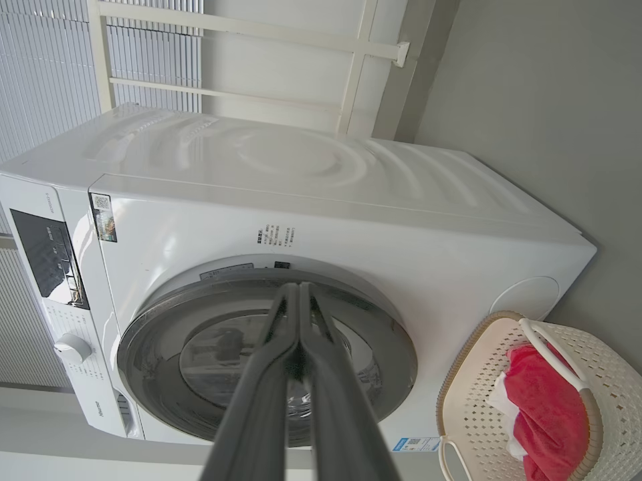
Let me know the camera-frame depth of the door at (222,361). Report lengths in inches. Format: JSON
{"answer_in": 21.4}

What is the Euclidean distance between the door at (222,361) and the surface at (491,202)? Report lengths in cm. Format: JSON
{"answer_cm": 51.2}

